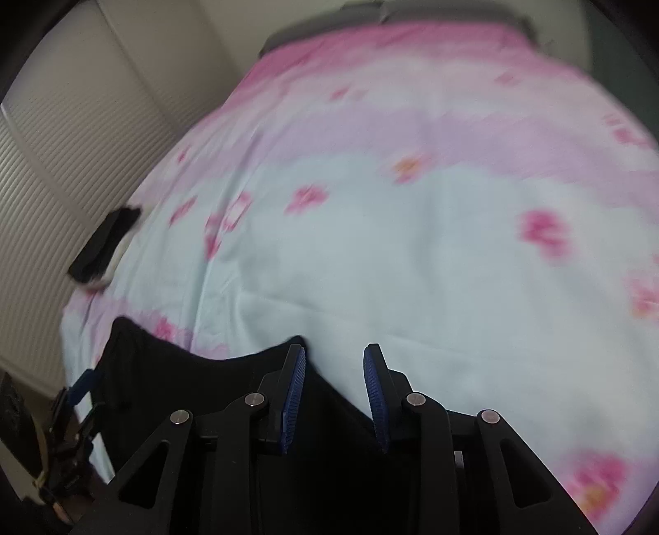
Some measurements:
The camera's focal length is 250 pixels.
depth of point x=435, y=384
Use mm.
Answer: 162 millimeters
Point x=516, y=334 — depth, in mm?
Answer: 151 millimeters
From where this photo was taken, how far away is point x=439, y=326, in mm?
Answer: 179 millimeters
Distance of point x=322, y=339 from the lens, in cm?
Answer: 20.2 centimeters
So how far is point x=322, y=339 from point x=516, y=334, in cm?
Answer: 15.4 centimeters
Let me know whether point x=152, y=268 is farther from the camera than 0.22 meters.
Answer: yes
